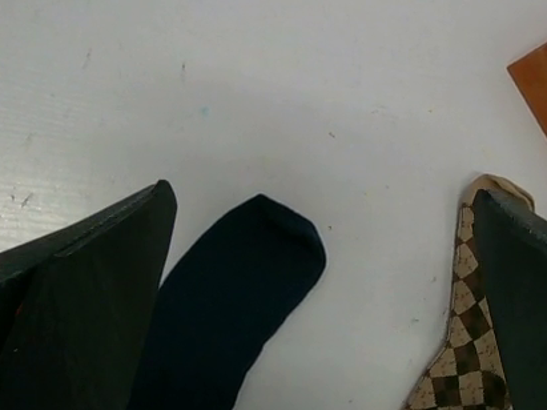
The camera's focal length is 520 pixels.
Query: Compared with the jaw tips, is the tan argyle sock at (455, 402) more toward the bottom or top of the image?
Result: bottom
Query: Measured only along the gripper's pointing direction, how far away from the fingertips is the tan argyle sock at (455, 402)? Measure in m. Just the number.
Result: 0.017
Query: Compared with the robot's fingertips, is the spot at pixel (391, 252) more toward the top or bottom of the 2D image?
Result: bottom
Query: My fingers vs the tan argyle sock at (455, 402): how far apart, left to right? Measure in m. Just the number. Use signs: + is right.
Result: 0.094
